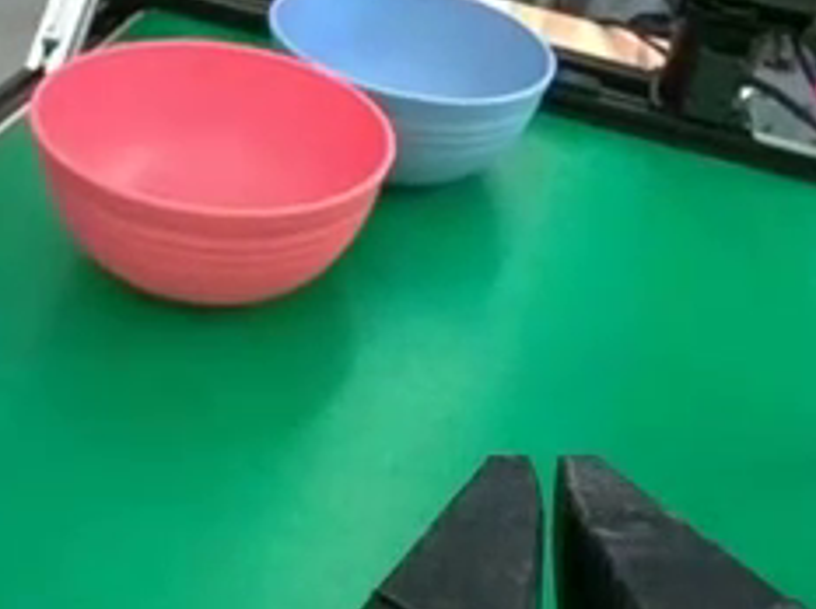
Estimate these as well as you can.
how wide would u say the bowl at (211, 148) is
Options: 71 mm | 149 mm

149 mm

